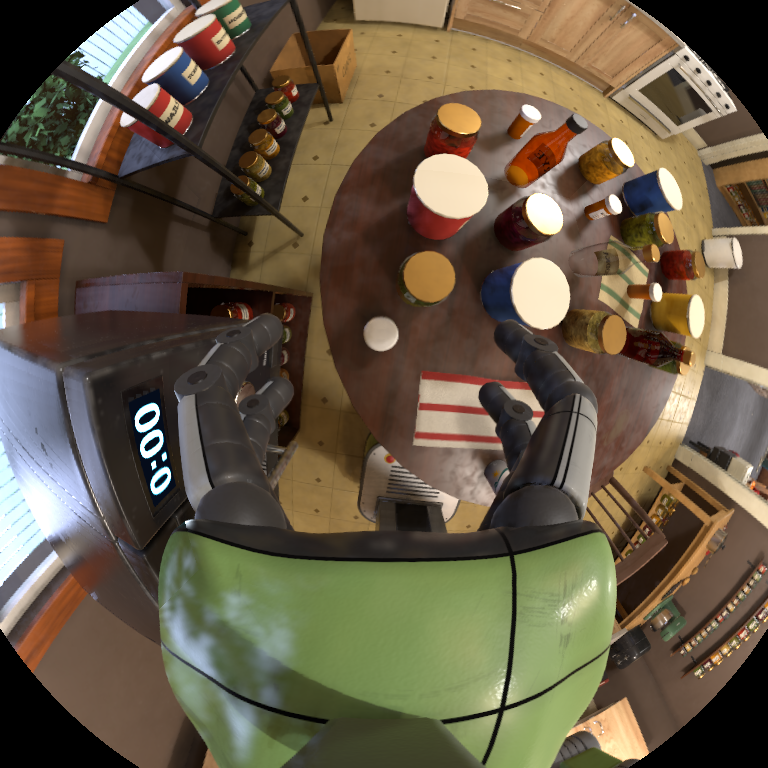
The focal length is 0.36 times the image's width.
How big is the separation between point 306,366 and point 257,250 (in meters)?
0.600

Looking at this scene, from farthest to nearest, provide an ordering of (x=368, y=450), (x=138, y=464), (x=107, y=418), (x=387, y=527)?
(x=368, y=450)
(x=387, y=527)
(x=138, y=464)
(x=107, y=418)

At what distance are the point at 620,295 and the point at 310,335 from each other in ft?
3.740

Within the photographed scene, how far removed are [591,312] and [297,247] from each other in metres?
1.126

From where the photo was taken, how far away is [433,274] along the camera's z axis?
1.091 feet

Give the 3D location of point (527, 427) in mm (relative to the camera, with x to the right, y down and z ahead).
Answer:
(64, 20, 111)

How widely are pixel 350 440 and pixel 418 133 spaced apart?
1232 millimetres

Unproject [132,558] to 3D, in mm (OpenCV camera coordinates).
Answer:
(-166, 115, 99)

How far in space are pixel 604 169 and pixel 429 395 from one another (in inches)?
24.51

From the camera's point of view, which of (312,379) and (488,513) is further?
(312,379)

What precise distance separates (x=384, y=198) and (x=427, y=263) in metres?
0.199

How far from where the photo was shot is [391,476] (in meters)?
1.082

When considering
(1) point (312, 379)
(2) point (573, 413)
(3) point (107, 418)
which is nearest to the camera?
(2) point (573, 413)

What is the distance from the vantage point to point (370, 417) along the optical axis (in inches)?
20.39

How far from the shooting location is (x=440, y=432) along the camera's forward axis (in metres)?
0.524

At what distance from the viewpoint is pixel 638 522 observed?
160.6 cm

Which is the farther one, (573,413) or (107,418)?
(107,418)

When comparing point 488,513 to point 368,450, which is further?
point 368,450

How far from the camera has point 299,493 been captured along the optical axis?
1.407 metres

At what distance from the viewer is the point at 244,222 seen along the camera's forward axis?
40.41 inches

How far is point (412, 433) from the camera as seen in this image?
1.728ft

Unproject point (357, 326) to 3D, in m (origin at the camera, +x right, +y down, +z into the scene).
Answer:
(-0.046, -0.101, 0.473)

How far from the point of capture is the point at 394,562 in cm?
2.9
